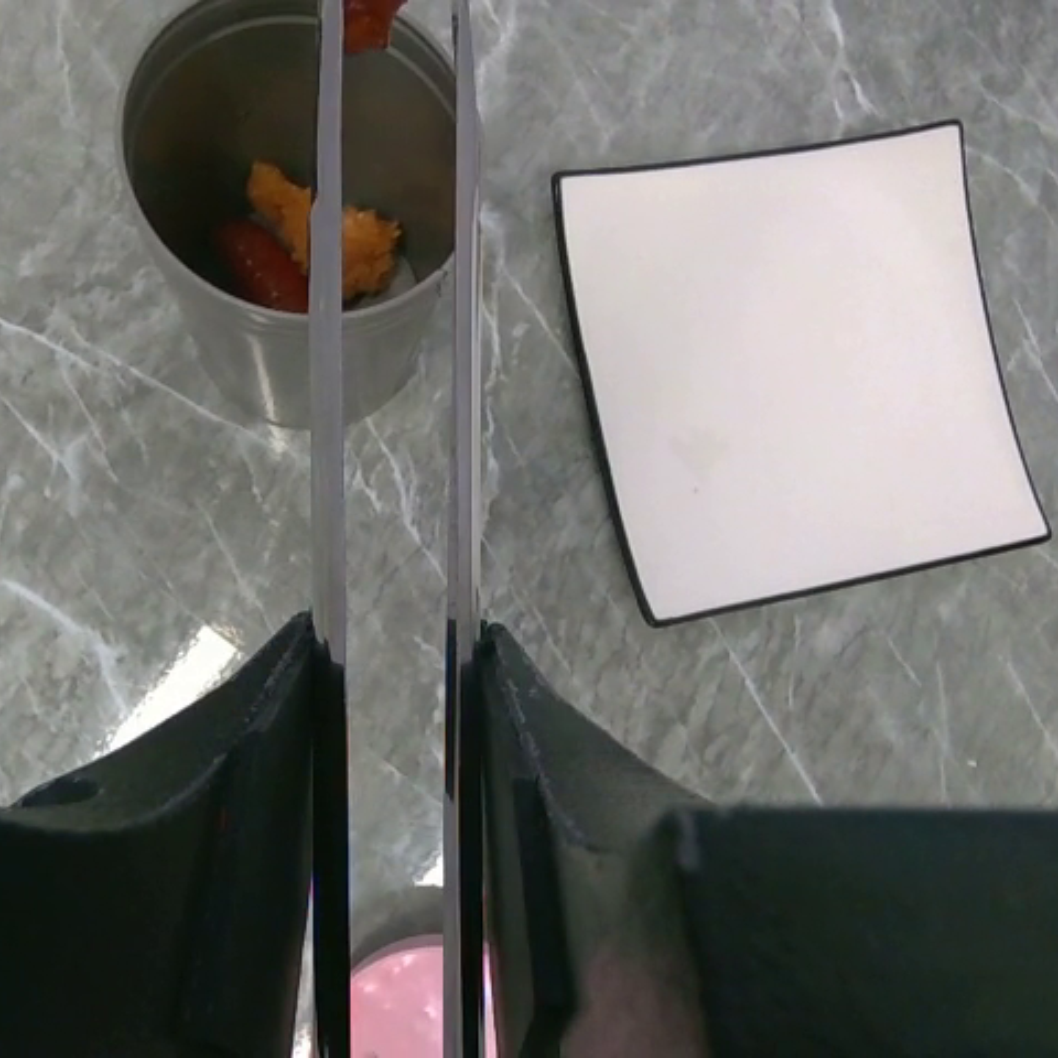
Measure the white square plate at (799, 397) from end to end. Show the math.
Actual span ≈ 21.4 cm
Edge pixels: (752, 155), (844, 586)
Span in the image = sqrt((844 - 752)^2 + (586 - 155)^2) = 441 px
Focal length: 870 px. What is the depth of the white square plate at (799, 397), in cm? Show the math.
Depth = focal length * actual span / span in the image = 870 * 21.4 / 441 = 42.2 cm
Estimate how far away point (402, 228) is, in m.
0.372
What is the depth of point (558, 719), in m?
0.098
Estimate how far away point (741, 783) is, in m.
0.413
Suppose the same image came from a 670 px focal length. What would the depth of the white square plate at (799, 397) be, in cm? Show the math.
Depth = focal length * actual span / span in the image = 670 * 21.4 / 441 = 32.5 cm
